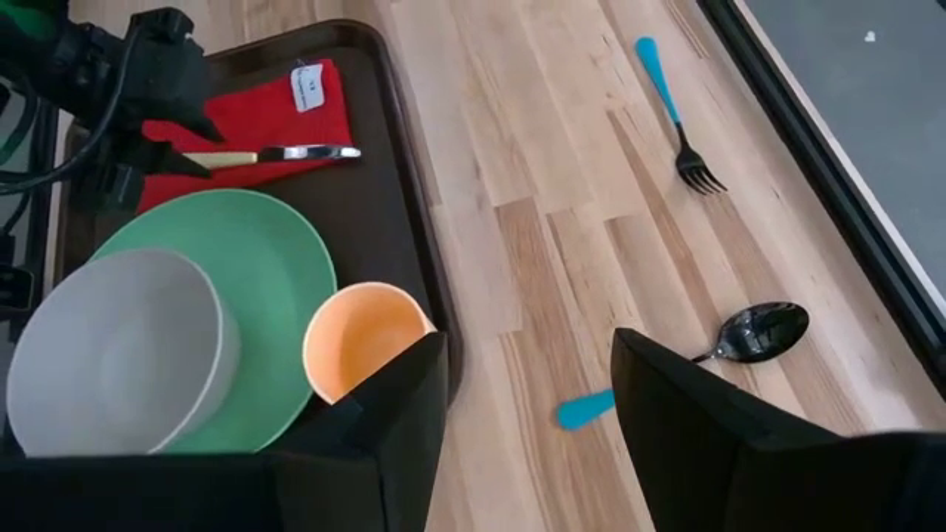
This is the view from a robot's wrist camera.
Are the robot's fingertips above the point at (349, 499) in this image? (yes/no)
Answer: yes
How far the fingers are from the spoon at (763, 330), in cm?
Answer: 32.3 centimeters
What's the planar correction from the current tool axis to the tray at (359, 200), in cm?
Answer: left 12.9 centimeters, down 4.6 centimeters
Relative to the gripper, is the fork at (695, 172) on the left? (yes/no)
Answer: no
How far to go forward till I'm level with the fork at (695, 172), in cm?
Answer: 34.1 centimeters
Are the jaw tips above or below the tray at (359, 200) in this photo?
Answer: below
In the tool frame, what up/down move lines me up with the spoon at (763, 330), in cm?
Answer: down 11.5 centimeters
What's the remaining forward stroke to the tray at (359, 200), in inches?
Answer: 14.1 inches
